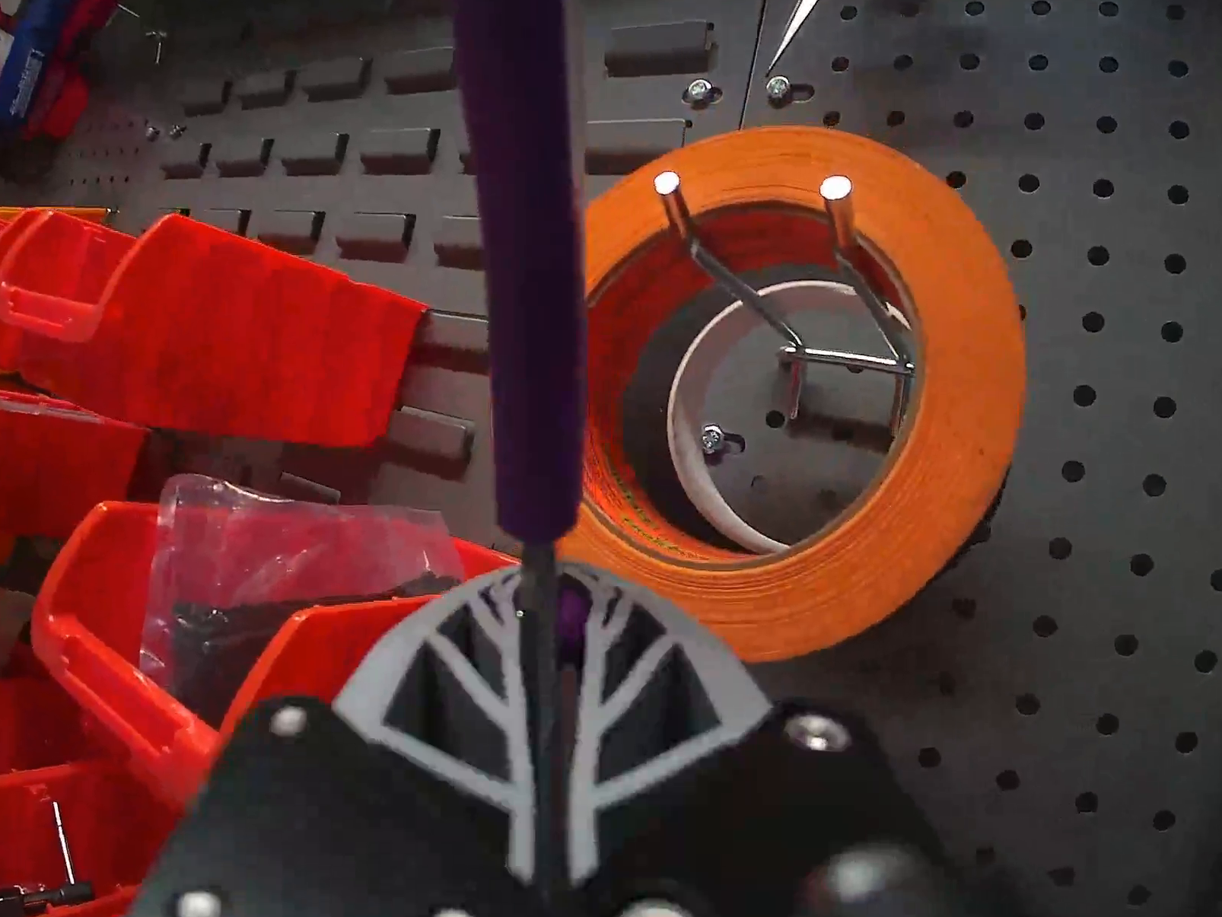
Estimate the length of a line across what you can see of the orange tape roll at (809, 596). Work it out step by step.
Real size ≈ 11.0 cm
Edges: (777, 658), (818, 129)
Size in the image = √((818 − 777)² + (658 − 129)²) = 531 px
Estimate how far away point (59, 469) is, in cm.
41.6
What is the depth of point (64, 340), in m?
0.23
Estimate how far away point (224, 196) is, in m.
0.49
